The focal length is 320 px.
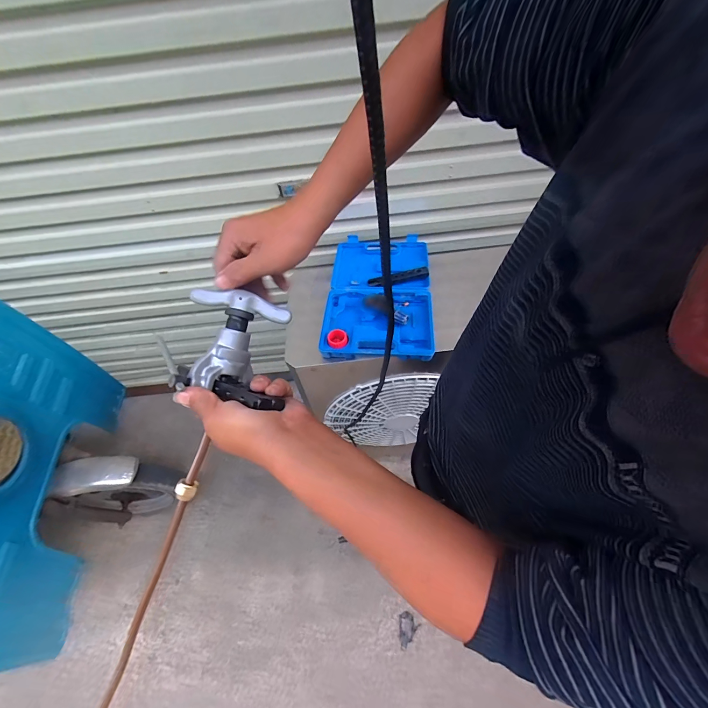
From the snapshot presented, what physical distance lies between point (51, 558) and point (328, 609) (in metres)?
0.90

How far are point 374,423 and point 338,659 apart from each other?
830mm

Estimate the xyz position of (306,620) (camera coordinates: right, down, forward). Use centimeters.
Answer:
(-17.4, 97.3, 118.6)

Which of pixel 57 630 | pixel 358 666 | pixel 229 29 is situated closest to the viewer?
pixel 229 29

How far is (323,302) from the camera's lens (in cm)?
136.5

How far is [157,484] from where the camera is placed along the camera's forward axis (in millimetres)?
1204

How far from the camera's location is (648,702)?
0.18m

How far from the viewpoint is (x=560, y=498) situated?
0.27 metres

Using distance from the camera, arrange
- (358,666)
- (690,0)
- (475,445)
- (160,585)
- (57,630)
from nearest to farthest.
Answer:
1. (690,0)
2. (475,445)
3. (57,630)
4. (358,666)
5. (160,585)

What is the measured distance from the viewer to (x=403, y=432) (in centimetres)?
118.9

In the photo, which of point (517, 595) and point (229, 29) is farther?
point (229, 29)

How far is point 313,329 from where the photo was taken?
1.48 meters

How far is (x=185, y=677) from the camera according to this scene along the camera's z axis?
3.692ft

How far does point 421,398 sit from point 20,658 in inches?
50.17

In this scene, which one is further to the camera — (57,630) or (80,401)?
(80,401)

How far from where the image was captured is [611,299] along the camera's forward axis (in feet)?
0.67

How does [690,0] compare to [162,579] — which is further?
[162,579]

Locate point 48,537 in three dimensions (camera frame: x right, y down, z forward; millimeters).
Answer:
(-1262, 757, 1341)

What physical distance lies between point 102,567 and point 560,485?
6.207ft

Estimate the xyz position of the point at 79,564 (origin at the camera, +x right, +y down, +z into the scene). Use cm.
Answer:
(-84.6, 64.8, 100.1)

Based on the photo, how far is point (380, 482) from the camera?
29.4 centimetres

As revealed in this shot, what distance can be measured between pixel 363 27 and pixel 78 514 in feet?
4.93

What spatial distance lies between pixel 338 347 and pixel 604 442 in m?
0.62
